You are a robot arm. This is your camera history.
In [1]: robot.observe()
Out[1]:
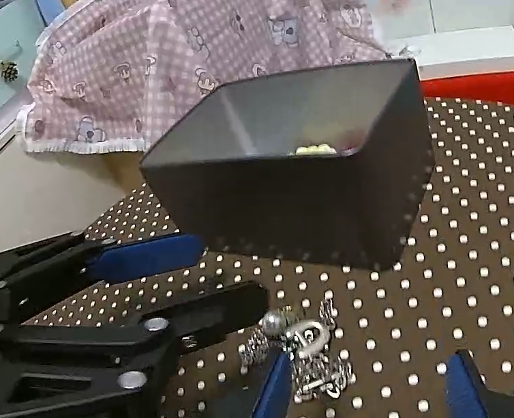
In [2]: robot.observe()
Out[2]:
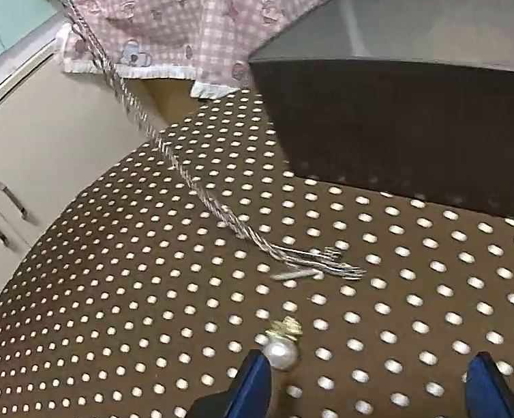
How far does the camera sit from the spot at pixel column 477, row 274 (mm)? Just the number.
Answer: 138
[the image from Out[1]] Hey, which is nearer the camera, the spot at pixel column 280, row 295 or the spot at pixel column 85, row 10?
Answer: spot at pixel column 280, row 295
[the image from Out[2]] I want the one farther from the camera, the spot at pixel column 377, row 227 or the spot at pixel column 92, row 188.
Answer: spot at pixel column 92, row 188
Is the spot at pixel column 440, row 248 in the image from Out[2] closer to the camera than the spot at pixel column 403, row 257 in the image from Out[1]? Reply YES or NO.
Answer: YES
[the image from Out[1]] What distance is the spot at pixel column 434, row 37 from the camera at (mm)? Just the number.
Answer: 1232
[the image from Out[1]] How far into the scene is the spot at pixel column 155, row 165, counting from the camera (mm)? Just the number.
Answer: 229
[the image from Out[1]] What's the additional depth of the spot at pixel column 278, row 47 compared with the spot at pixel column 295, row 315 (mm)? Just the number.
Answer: 846
